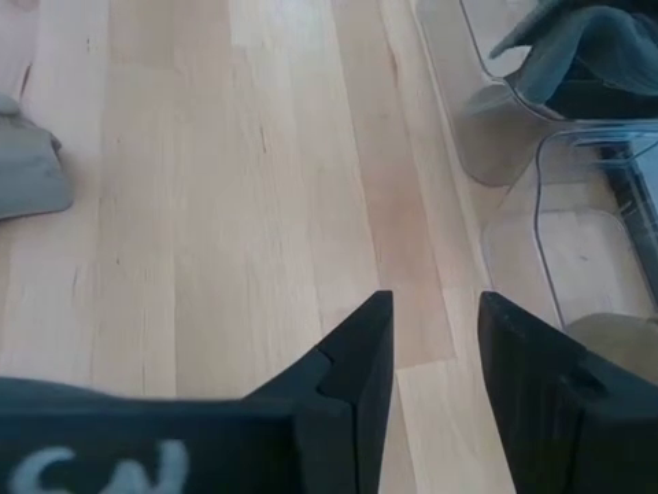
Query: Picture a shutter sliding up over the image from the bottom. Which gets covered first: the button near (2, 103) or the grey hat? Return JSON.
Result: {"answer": "the grey hat"}
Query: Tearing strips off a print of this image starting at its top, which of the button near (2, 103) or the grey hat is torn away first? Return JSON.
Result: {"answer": "the button"}
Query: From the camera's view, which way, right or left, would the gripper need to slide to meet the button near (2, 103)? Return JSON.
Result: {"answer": "left"}
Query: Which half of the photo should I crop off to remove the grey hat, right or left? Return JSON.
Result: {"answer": "left"}
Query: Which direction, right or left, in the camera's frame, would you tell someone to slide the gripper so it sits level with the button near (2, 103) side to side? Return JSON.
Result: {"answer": "left"}
